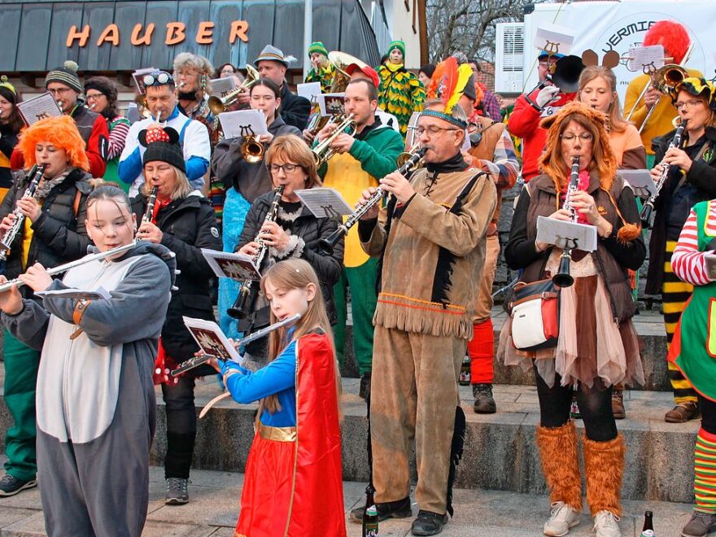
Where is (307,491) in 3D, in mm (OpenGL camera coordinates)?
(-202, -886, -3756)

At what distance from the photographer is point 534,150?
6527 mm

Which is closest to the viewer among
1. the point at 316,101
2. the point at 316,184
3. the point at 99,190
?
the point at 99,190

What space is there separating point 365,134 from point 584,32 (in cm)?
698

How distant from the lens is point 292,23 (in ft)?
57.0

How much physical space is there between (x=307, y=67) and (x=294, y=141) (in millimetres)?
9463

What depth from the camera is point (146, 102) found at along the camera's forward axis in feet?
22.6

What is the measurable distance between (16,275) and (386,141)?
238cm

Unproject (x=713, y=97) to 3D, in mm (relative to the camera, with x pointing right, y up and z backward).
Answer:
(2011, 970, -5431)

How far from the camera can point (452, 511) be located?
4720 millimetres

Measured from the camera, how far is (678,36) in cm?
663

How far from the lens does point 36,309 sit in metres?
4.02

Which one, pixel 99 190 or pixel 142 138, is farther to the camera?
pixel 142 138

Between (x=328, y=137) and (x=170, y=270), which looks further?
(x=328, y=137)

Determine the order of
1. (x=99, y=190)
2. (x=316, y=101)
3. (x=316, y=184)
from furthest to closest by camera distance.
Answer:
(x=316, y=101) > (x=316, y=184) > (x=99, y=190)

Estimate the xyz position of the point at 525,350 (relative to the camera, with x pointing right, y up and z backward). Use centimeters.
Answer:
(79, -39, -453)

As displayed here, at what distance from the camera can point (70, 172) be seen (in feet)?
17.7

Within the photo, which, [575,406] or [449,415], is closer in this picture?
[449,415]

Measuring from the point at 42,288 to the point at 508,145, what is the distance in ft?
12.2

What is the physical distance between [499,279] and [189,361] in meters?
4.99

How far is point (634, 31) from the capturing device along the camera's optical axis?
468 inches

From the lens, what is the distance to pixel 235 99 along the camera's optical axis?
7320 mm

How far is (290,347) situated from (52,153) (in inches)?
90.1
